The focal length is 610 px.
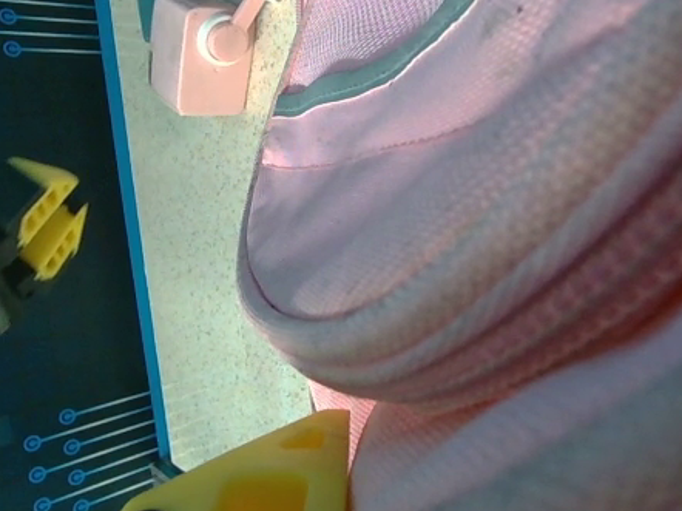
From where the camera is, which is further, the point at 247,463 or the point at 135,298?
the point at 135,298

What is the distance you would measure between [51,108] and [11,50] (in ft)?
0.248

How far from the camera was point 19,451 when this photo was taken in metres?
0.707

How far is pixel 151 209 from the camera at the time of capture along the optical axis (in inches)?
25.76

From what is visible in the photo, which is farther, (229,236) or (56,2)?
(56,2)

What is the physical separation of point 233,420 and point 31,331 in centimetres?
30.5

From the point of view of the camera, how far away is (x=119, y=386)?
770 millimetres

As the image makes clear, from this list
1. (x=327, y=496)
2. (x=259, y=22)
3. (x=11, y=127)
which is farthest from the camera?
(x=11, y=127)

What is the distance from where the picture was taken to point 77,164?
0.739m

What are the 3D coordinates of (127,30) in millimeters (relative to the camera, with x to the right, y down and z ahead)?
(-227, -239, 637)

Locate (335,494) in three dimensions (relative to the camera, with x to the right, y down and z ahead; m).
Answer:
(-0.001, 0.027, 0.069)

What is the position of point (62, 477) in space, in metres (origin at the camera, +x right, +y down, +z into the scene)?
(-0.324, 0.258, 0.733)

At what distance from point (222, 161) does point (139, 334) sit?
1.211 feet

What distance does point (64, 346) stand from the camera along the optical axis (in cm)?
73.4

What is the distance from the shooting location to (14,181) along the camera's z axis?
381mm

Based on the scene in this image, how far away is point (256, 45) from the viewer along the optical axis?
1.416ft

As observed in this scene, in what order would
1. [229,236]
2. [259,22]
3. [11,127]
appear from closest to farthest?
[259,22] < [229,236] < [11,127]

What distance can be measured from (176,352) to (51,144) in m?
0.296

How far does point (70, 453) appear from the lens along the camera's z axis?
2.422ft

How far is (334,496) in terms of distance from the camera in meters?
0.068

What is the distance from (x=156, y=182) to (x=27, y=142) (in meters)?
0.197
